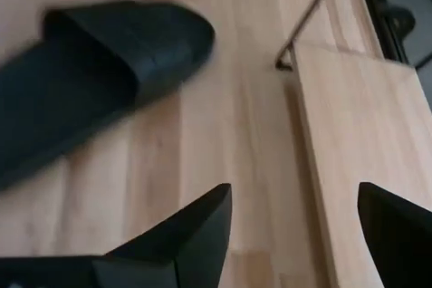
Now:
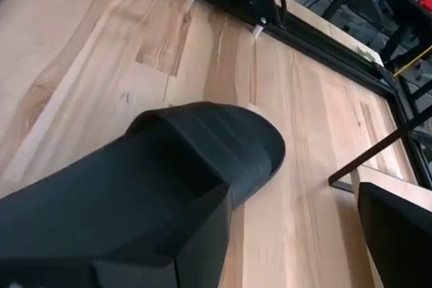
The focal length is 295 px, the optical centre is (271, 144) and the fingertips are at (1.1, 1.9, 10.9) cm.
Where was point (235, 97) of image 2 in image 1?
out of view
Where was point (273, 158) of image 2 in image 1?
[195, 49]
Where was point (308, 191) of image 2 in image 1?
[251, 78]
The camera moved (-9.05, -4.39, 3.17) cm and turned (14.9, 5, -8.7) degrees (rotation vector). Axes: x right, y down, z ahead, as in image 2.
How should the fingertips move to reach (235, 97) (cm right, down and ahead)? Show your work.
In image 1: out of view, so can't triangulate
Depth ≈ 35.3 cm
Right of the camera = (x - centre x) · depth / focal length = (235 - 271) · 35.3 / 295 = -4.3 cm
Down from the camera = (y - centre y) · depth / focal length = (97 - 144) · 35.3 / 295 = -5.6 cm
From the fingertips = (right, down, depth) - fingertips = (-4.3, -5.6, 35.3) - (1.1, 1.9, 10.9) = (-5.4, -7.5, 24.4) cm
Is that point where the fingertips would close? no
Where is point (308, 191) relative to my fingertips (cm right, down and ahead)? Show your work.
In image 1: (251, 78)
Lens distortion: small
Without the rotation = (251, 78) rotated by (-14.9, -5, 8.7) degrees = (230, 151)
Disparity in x = 230 - 308 = -78 px
Pixels from centre = 230 - 271 = -41 px
Depth = (focal length · move right - pixels from centre · move ahead) / disparity = (295 · (-9.05) - (-41) · 3.17) / (-78) = (-2669.75 - (-129.97)) / (-78) = -2539.78 / (-78) = 32.6 cm
Right of the camera = (x - centre x) · depth / focal length = (308 - 271) · 32.6 / 295 = 4.1 cm
Down from the camera = (y - centre y) · depth / focal length = (191 - 144) · 32.6 / 295 = 5.2 cm
From the fingertips = (right, down, depth) - fingertips = (4.1, 5.2, 32.6) - (1.1, 1.9, 10.9) = (3.0, 3.3, 21.7) cm
Is that point where the fingertips would close? no
